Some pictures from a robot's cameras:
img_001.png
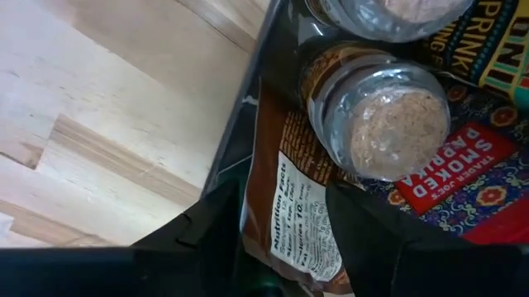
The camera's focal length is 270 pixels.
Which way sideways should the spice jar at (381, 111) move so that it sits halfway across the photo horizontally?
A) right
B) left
B

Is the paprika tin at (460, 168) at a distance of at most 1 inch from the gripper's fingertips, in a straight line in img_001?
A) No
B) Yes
A

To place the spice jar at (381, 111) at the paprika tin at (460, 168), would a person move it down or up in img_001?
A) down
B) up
A

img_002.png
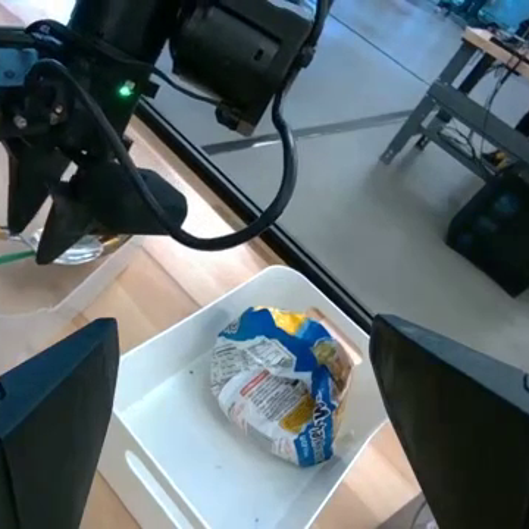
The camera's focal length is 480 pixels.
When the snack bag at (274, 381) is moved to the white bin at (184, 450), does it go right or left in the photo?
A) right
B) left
B

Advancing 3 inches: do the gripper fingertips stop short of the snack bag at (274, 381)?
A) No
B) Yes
B

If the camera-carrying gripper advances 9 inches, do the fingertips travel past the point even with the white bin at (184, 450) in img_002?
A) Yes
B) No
A

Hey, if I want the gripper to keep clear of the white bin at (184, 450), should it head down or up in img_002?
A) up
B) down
A

